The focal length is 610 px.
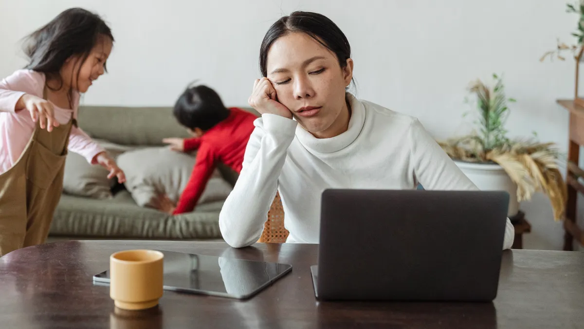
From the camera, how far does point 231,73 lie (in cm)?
344

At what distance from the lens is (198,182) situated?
2.74 m

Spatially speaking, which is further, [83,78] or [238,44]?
[238,44]

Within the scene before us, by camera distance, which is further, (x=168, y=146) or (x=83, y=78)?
(x=168, y=146)

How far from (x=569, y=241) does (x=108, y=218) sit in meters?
2.41

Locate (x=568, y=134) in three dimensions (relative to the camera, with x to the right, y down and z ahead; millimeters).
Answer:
(1493, -163, 3287)

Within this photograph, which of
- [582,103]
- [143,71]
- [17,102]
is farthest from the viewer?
[143,71]

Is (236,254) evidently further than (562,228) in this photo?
No

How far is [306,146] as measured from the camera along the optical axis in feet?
4.68

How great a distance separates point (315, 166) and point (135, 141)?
207cm

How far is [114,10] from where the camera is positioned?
11.3 ft

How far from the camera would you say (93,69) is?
2041mm

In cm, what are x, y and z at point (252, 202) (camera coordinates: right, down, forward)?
(-8, 8, 130)

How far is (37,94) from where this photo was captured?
1.98 m

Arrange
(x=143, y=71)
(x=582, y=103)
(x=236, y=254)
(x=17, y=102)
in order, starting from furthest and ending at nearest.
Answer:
1. (x=143, y=71)
2. (x=582, y=103)
3. (x=17, y=102)
4. (x=236, y=254)

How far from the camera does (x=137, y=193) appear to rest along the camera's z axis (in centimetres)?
289

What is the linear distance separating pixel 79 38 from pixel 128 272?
1403mm

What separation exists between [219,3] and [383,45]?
93 centimetres

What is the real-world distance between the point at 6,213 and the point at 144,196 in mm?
950

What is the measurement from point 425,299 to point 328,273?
154mm

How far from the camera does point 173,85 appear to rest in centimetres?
349

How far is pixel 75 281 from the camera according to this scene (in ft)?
3.34

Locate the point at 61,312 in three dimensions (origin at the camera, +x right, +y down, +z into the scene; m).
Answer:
(-0.34, 0.22, 0.89)
